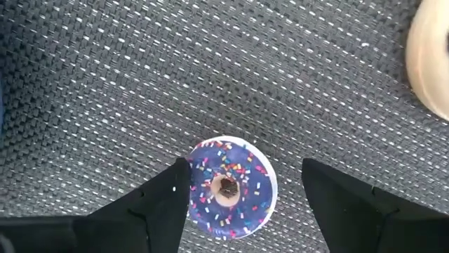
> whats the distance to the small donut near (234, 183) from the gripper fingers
12 mm
